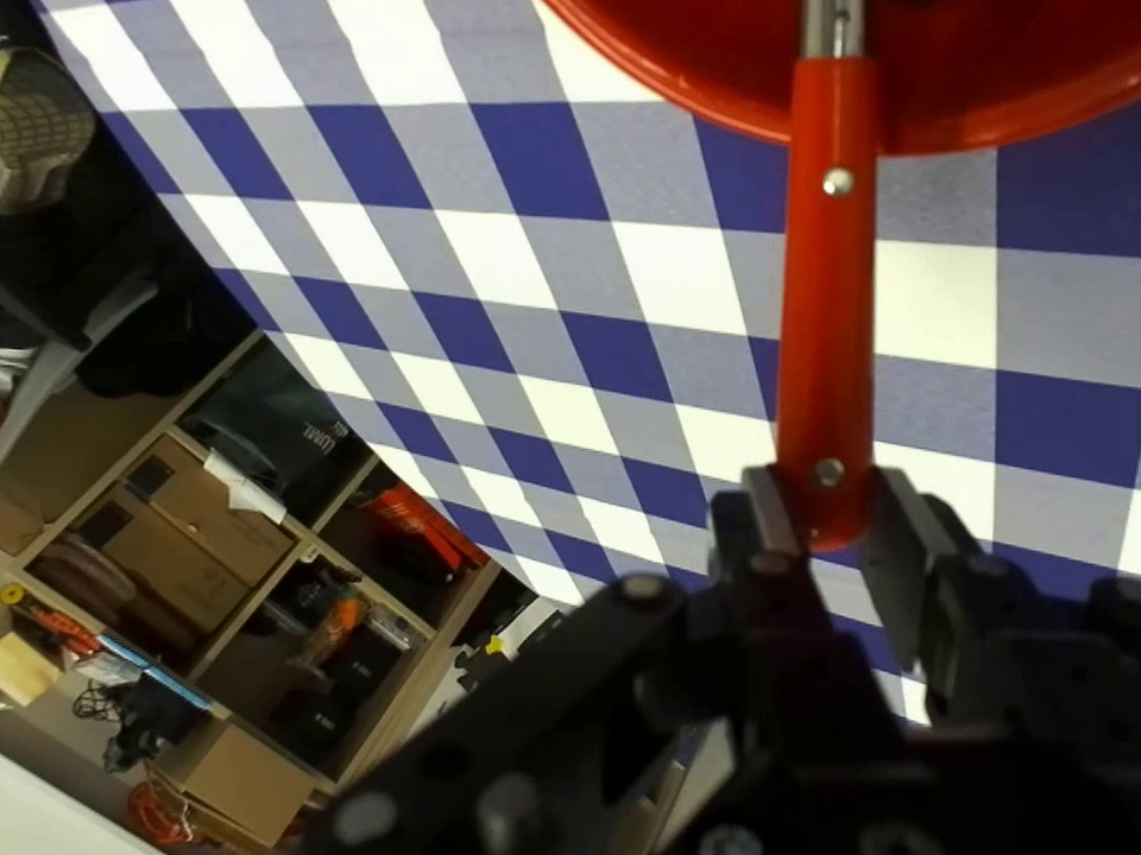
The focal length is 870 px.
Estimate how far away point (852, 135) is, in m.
0.151
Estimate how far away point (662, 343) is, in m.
0.324
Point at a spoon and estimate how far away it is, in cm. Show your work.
Pixel: (827, 297)
Opposite edges: (784, 273), (873, 277)
Size in the image = √((873 − 784)² + (277 − 273)²) = 89 px
Actual size ≈ 1.6 cm
Depth = focal length × actual size ÷ size in the image = 870 × 1.6 ÷ 89 = 15.6 cm
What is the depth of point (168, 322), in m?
1.794
